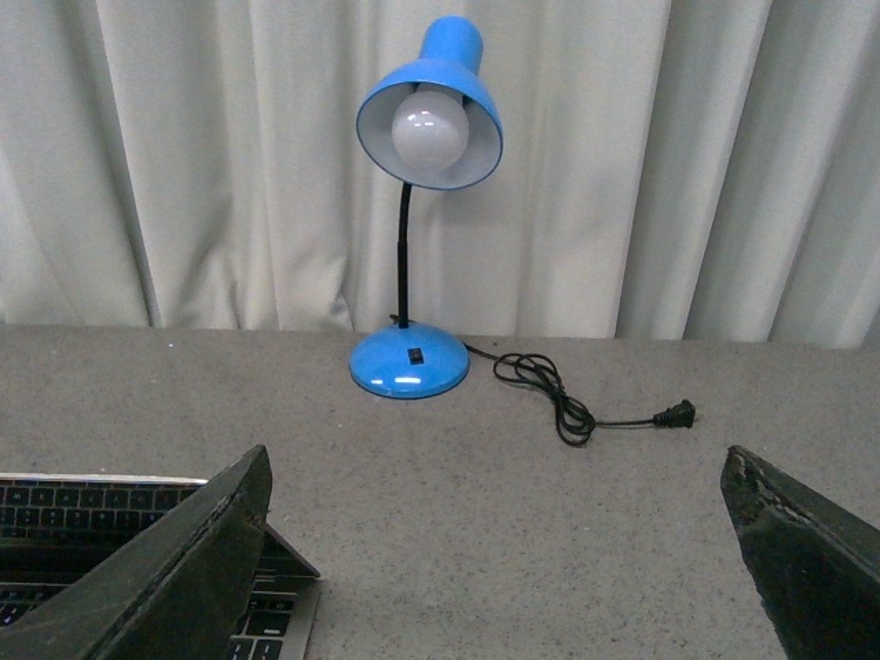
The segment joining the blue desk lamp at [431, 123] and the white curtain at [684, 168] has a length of 343 mm.
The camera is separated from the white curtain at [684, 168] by 605 mm.
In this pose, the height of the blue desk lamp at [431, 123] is 347 mm.
